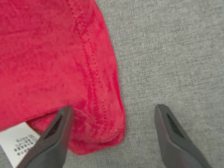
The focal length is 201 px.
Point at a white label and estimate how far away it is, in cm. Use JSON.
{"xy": [15, 143], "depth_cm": 11.3}
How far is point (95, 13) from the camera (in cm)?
11.9
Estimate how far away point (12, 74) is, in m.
0.120
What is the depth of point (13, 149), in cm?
11.3
